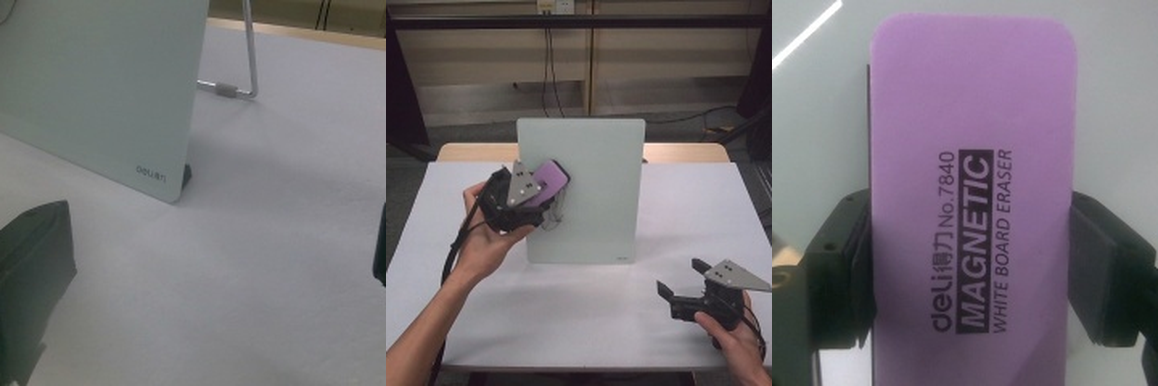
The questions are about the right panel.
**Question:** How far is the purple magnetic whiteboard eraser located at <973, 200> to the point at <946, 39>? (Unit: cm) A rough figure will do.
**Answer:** 4 cm or so.

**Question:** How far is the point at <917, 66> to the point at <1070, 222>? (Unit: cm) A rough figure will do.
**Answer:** 5 cm or so.

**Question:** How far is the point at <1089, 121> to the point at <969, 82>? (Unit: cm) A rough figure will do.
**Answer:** 9 cm or so.

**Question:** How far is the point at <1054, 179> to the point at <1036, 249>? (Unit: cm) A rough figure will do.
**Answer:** 2 cm or so.

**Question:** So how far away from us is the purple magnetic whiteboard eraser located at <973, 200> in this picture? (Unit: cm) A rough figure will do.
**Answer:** 8 cm or so.

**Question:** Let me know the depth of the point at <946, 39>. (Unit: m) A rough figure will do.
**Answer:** Depth: 0.08 m.

